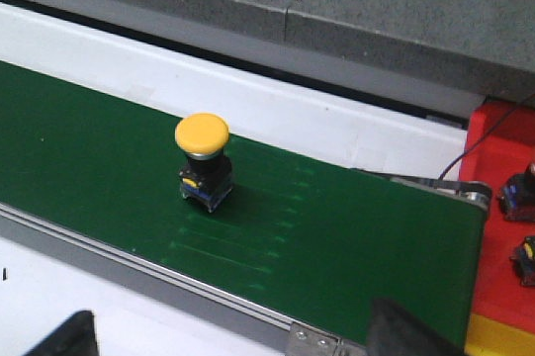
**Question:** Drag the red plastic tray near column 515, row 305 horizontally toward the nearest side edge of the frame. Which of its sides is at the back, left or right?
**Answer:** Left.

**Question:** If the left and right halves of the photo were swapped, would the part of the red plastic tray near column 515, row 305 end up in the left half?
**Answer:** Yes.

